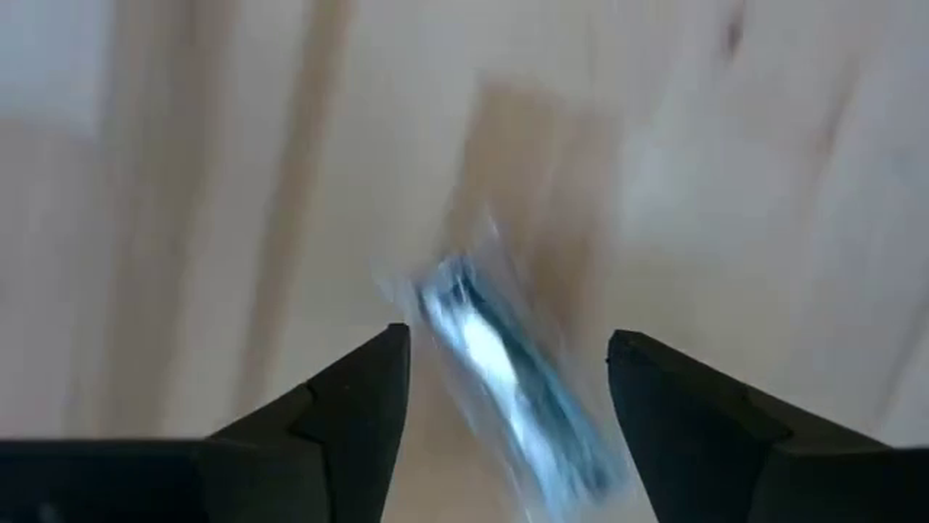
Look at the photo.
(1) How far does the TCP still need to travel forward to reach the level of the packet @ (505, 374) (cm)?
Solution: 1.2cm
